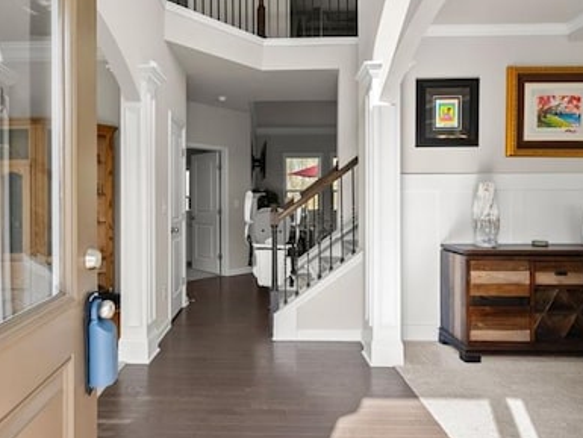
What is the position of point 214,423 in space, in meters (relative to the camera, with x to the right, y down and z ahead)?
(-0.40, 1.05, 2.63)

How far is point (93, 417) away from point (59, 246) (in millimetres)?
499

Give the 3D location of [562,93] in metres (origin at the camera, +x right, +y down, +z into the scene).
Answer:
(2.17, -1.02, 4.19)

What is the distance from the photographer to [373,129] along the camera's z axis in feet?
11.9

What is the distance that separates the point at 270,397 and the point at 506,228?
246 centimetres

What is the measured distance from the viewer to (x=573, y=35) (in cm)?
411

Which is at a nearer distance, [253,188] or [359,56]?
[359,56]

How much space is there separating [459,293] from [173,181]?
8.65ft

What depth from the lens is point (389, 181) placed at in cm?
362

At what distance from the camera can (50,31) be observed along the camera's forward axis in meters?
1.17

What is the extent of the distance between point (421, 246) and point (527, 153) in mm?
1129

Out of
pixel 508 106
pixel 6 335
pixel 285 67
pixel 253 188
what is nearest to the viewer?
pixel 6 335

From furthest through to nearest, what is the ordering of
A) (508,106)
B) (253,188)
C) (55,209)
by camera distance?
(253,188)
(508,106)
(55,209)

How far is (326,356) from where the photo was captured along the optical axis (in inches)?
148

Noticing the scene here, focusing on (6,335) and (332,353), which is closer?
(6,335)

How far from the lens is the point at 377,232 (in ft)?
11.9

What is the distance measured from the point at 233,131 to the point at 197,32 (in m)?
2.95

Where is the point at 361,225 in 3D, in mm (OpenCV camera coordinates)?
(552, 41, 4136)

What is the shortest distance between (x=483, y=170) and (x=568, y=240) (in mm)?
861

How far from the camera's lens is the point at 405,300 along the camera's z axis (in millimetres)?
4235

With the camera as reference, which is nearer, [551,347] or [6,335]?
[6,335]

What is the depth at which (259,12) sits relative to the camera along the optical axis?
5.38m

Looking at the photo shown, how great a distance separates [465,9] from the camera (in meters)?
3.83
